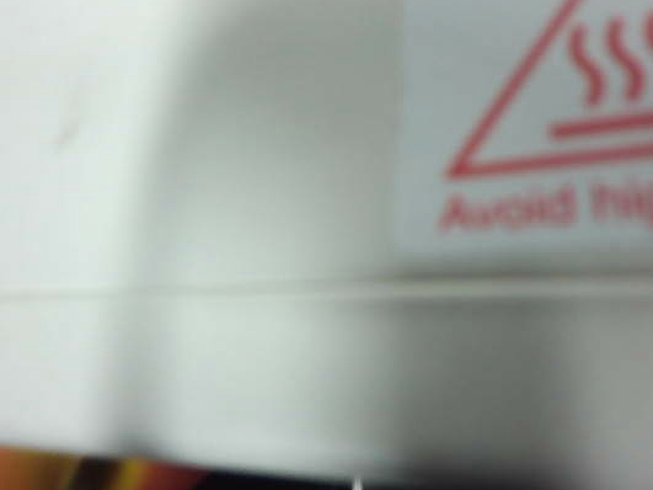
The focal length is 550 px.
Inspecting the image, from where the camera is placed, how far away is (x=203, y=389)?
0.04 metres

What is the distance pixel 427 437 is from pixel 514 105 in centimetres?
2.6

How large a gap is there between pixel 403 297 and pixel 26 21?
48 millimetres

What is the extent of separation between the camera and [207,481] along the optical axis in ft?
0.22

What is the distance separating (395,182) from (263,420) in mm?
18

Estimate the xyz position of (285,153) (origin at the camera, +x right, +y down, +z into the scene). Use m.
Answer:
(-0.003, -0.007, 0.040)

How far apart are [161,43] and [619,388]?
0.04 m

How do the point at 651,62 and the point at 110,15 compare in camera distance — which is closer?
the point at 651,62

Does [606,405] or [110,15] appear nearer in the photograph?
[606,405]

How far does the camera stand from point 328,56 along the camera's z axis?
0.132ft

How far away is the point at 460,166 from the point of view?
0.112ft

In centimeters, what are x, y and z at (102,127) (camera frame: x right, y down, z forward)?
(-1.9, -1.0, 4.8)

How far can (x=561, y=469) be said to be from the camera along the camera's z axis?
0.03m

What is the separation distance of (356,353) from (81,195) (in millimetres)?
27

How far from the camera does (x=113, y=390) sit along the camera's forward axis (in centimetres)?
4.1

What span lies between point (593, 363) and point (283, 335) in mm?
19

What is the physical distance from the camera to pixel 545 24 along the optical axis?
0.03m

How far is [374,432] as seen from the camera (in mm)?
45

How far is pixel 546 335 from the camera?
0.101ft

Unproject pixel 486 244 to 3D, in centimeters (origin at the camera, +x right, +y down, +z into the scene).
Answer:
(0.9, 0.0, 3.2)
